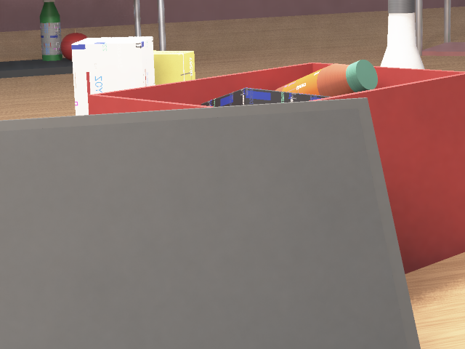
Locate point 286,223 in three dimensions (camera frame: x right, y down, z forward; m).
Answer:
(0.037, 0.034, 0.793)

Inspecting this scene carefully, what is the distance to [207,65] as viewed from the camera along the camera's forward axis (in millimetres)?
2900

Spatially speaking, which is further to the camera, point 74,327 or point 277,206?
point 277,206

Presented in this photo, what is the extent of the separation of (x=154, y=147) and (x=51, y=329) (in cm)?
14.7

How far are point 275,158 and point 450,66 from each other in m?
1.959

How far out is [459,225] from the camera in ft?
3.569

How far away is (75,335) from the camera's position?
2.425 ft

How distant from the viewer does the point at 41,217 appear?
767mm

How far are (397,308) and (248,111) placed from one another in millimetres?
174

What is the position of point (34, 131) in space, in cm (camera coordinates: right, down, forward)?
(-13.6, -2.9, 79.2)

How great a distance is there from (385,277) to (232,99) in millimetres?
284

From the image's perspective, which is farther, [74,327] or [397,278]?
[397,278]

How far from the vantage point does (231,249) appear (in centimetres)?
78.0

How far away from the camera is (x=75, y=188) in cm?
77.9

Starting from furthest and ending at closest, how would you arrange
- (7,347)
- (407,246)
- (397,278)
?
(407,246), (397,278), (7,347)

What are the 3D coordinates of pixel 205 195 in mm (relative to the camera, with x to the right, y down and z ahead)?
(-18, 15, 792)

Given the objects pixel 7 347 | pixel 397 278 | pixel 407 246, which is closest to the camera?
pixel 7 347

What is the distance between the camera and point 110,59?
116.2 centimetres

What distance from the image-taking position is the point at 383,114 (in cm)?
98.4

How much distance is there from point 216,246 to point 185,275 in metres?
0.029

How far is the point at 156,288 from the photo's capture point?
29.93 inches

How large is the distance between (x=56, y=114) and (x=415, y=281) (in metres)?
1.230
